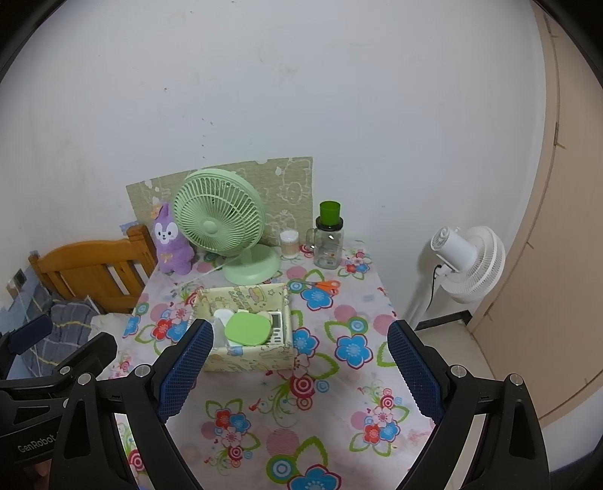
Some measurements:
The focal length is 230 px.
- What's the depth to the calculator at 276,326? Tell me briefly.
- Roughly 47.7 centimetres from the viewpoint.
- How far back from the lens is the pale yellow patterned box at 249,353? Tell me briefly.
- Roughly 36.5 centimetres from the viewpoint.
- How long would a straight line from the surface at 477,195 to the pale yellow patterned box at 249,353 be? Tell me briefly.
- Straight line: 95.9 centimetres.
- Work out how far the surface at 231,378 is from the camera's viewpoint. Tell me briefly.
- The camera is 40.7 centimetres from the surface at 231,378.
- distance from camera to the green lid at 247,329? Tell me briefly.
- 43.2 centimetres, roughly.
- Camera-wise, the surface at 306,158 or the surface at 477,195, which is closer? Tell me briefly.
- the surface at 306,158
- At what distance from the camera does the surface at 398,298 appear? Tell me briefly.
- Roughly 101.1 centimetres.
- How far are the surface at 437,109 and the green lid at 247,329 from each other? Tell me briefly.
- My estimate is 79.9 centimetres.
